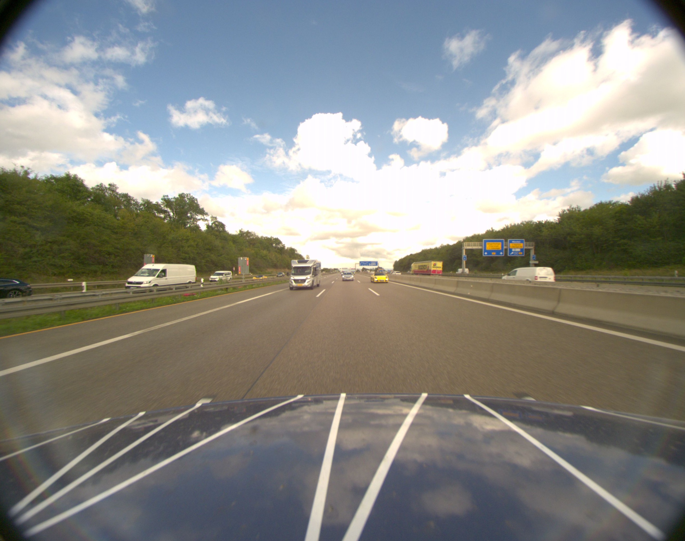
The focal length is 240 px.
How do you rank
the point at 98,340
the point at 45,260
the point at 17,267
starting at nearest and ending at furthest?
the point at 98,340 → the point at 17,267 → the point at 45,260

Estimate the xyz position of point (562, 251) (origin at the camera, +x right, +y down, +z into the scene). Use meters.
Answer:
(48.98, -4.76, 53.90)

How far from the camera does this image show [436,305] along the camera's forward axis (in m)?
10.9

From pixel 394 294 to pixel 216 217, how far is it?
69.1 metres

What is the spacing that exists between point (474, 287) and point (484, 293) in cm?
96

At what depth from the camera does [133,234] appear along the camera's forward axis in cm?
3309

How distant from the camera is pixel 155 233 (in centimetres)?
3724

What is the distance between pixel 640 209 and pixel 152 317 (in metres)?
67.9

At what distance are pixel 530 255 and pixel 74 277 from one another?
8724 centimetres

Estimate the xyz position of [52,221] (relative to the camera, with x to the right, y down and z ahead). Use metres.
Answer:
(-28.54, -5.07, 23.55)

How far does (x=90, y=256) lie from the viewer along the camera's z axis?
25667 millimetres

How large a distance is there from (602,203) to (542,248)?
16.5 metres

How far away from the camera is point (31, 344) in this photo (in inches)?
246

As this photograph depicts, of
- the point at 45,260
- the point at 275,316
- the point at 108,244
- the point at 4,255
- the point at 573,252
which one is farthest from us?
the point at 573,252

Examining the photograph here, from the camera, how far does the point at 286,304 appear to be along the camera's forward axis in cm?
1259

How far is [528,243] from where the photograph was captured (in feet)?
229

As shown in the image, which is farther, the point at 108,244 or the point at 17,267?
the point at 108,244

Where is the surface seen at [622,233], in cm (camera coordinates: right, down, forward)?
(5060, -719, 4367)

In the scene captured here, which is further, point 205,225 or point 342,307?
point 205,225

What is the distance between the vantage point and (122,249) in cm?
2995

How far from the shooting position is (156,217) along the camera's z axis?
147ft

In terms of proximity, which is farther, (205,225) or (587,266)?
(205,225)

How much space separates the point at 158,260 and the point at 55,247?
555 inches
